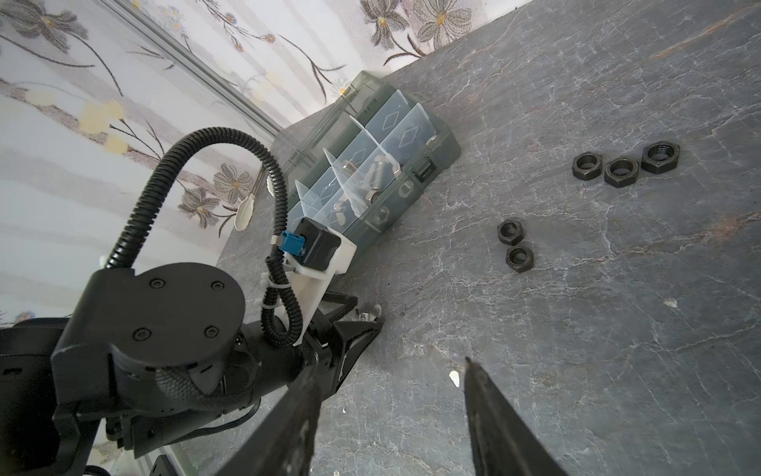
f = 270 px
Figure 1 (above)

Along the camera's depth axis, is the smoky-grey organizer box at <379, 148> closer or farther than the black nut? farther
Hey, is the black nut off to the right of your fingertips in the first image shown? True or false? True.
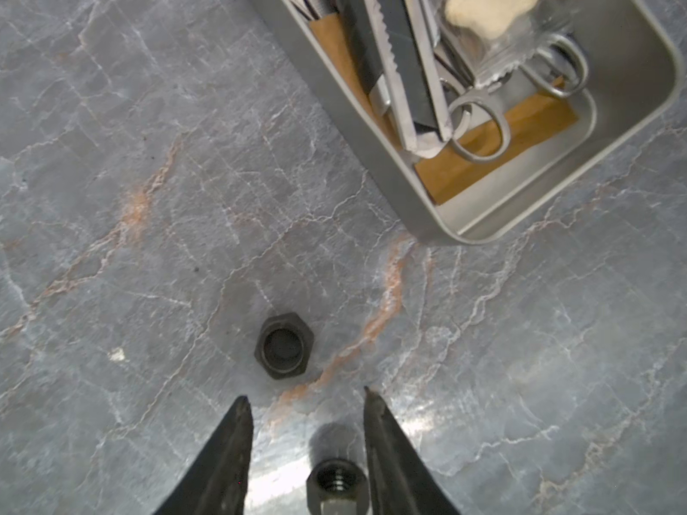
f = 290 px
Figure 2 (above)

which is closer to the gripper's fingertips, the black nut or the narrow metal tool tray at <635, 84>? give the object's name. black nut
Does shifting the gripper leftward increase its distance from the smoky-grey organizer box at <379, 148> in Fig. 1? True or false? False.
